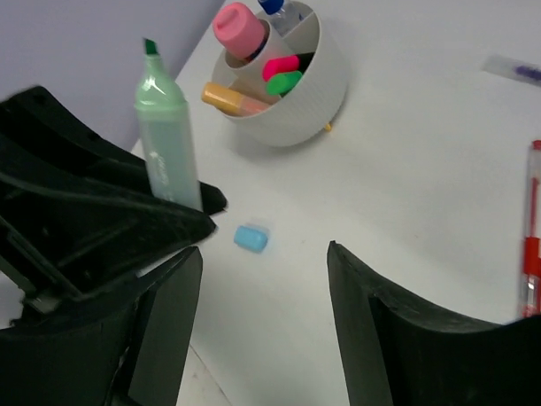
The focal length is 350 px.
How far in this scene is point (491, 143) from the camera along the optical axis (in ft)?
1.007

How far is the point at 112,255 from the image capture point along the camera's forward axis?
0.609 ft

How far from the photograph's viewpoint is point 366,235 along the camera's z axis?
348mm

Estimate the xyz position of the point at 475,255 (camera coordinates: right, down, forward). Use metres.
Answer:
(0.171, 0.044, 0.287)

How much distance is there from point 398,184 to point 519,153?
0.339 ft

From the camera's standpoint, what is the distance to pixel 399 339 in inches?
2.50

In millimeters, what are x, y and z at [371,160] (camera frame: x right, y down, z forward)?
(107, -45, 370)

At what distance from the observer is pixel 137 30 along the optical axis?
23.73 inches

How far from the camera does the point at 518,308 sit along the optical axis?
0.259 meters

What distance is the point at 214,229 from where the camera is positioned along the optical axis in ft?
0.582

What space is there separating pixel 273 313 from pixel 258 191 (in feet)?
0.499

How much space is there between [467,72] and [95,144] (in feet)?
1.115

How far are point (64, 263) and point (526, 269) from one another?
0.313m

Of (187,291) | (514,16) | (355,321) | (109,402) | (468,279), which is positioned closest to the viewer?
(109,402)

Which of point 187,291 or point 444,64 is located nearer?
point 187,291

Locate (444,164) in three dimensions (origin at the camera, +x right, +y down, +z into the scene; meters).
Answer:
(0.163, -0.036, 0.325)

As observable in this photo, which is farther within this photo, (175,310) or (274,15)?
(274,15)

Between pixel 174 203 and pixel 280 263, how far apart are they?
241 mm

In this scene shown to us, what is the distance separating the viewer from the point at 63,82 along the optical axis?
0.570 m

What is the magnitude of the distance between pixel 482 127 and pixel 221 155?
0.329 metres

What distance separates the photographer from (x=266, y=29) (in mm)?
356

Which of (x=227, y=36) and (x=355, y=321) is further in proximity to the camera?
(x=227, y=36)

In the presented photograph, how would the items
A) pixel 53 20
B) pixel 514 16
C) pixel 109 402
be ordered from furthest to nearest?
pixel 53 20 > pixel 514 16 > pixel 109 402
